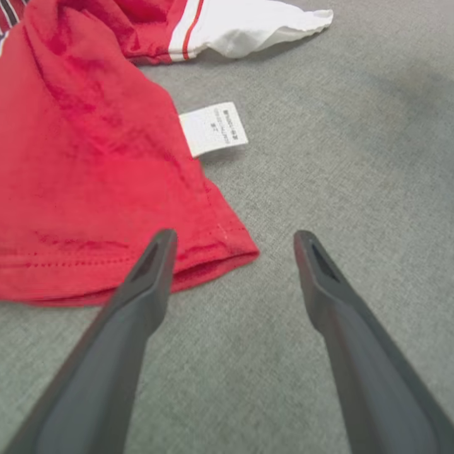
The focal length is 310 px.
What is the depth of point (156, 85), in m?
0.166
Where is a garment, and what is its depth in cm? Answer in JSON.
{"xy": [22, 171], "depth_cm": 13.6}
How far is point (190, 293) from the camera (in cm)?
13.3
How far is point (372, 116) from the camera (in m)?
0.206
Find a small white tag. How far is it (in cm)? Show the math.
Location: (210, 123)
Edges: (185, 137), (240, 121)
Apparent span = √((240 − 185)² + (137 − 121)²) = 57 px
Physical span ≈ 3.0 cm
Distance from the camera = focal length × physical span ÷ apparent span = 310 × 3.0 ÷ 57 = 16.3 cm
